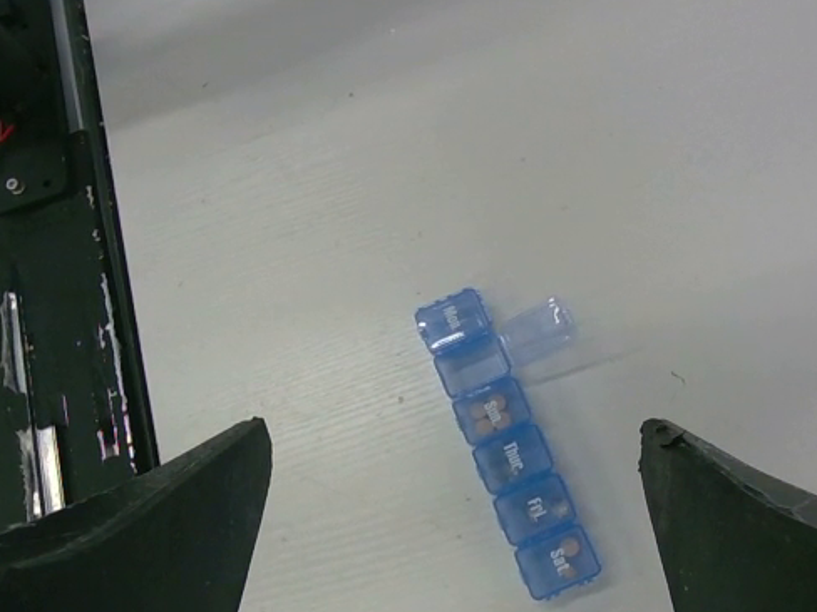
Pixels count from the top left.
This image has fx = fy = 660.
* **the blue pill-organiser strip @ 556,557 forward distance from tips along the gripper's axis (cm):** 4.8
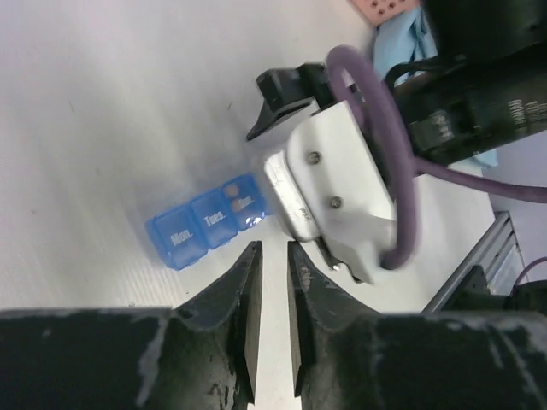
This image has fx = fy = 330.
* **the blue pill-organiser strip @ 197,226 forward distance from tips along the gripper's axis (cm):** 5.3
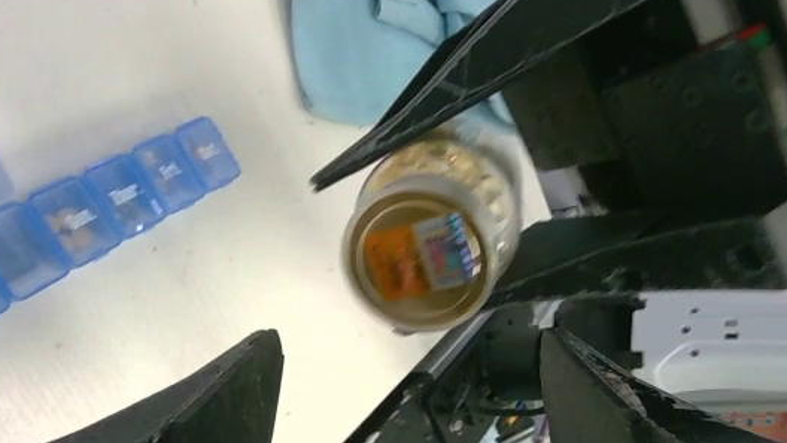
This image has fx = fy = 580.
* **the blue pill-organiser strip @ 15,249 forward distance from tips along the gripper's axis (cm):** 8.5
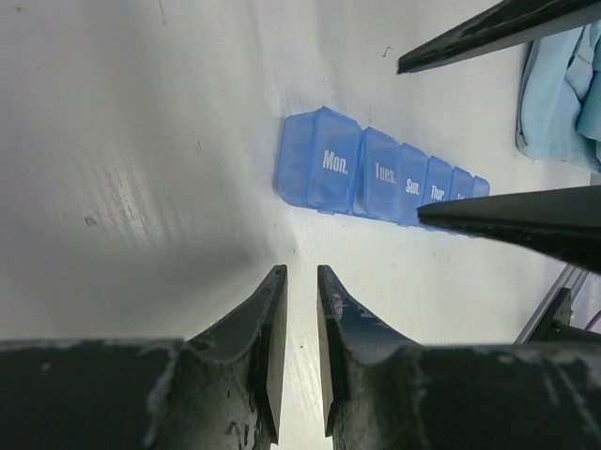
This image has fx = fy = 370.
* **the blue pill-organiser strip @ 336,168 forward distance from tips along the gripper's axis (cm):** 3.0
